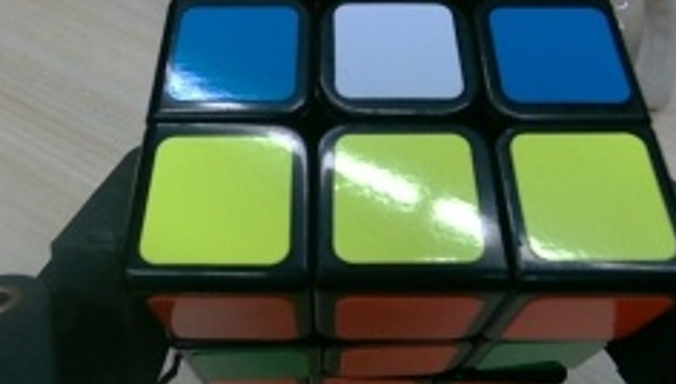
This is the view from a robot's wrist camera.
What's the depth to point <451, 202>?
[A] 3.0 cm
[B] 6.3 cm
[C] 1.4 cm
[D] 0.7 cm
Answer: B
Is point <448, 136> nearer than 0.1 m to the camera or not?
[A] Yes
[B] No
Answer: A
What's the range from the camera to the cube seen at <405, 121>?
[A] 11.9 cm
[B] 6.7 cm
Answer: B
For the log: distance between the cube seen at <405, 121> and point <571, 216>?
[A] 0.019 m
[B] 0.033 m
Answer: A
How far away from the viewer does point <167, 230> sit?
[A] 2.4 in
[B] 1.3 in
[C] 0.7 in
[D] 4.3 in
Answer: A
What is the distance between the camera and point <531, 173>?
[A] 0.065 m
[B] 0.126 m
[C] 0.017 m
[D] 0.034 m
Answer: A
